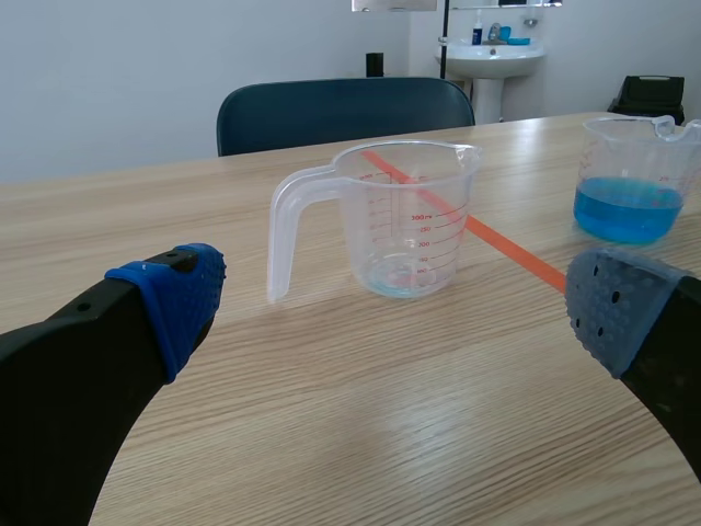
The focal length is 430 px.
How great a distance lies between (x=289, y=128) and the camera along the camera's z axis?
0.698 metres

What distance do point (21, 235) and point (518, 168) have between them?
539 millimetres

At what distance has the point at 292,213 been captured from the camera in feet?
0.862

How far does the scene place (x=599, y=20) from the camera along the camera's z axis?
2.005 metres

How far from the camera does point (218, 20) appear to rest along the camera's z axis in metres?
1.241

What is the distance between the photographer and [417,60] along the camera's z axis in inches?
81.22

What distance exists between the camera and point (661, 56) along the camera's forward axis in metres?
2.096

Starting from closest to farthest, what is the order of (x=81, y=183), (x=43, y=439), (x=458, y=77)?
1. (x=43, y=439)
2. (x=81, y=183)
3. (x=458, y=77)

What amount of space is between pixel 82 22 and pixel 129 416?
4.165 feet

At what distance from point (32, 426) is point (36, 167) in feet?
4.160

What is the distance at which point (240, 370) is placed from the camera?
0.775 ft

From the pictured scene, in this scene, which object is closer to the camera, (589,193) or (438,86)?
(589,193)

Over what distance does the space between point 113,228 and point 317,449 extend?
0.319m

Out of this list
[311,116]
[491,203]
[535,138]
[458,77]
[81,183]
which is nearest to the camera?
[491,203]

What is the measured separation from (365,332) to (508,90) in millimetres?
2291

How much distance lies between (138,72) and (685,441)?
1347 millimetres

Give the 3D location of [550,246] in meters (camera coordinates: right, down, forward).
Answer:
(0.163, -0.021, 0.356)

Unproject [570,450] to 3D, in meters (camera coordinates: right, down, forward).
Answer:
(0.096, 0.080, 0.189)

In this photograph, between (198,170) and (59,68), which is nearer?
(198,170)

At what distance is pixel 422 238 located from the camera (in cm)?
26.1

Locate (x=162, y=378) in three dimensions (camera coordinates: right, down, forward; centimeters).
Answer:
(-4.3, 2.4, 9.6)

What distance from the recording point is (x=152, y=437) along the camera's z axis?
0.199m

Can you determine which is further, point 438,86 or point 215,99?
point 215,99
